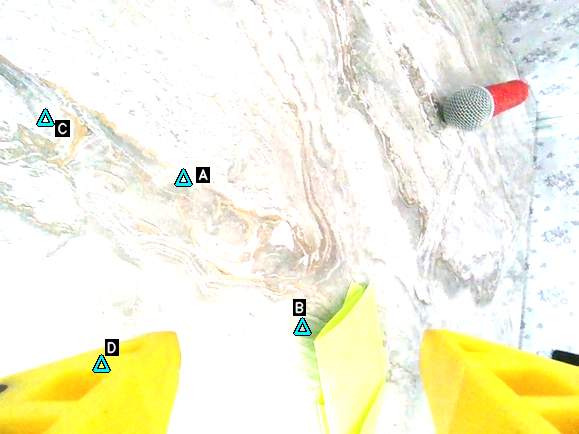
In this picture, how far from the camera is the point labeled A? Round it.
20 centimetres.
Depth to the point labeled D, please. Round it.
7 centimetres.
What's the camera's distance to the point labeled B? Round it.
26 centimetres.
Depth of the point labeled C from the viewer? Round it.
15 centimetres.
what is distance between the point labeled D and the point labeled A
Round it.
14 centimetres.
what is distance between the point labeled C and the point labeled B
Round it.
20 centimetres.
